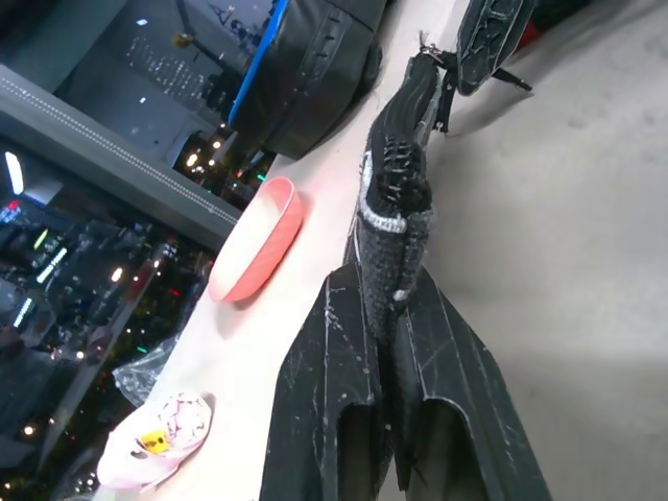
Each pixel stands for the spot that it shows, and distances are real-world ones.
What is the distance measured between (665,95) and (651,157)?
1.12 inches

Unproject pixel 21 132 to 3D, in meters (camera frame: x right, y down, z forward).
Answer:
(-0.500, -0.188, 0.659)

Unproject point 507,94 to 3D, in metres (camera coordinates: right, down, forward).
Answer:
(0.101, -0.089, 0.237)

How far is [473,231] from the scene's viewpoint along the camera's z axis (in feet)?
0.665

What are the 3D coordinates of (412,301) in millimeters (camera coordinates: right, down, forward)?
(14, 9, 71)

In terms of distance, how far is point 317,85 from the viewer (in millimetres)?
429

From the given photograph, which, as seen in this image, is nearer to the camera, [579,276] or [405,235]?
[405,235]

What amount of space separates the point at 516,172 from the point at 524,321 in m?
0.081

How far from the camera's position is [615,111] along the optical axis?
0.167 m

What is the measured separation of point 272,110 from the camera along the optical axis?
470mm

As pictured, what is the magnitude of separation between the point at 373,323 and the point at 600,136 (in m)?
0.154

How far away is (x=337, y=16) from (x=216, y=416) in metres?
0.415

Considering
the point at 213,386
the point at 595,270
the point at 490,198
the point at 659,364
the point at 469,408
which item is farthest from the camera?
the point at 213,386

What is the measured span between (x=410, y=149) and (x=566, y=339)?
102mm

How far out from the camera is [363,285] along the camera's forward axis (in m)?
0.068

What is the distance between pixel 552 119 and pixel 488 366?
0.175 meters

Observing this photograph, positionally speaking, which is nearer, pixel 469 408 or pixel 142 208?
pixel 469 408

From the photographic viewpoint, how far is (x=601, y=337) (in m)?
0.125

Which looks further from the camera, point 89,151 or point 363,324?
point 89,151

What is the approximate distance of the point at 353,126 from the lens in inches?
18.24

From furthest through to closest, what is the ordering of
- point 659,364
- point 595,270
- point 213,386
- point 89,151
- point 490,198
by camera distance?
point 89,151, point 213,386, point 490,198, point 595,270, point 659,364

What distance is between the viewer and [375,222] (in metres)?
0.061

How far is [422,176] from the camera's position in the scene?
0.211 ft
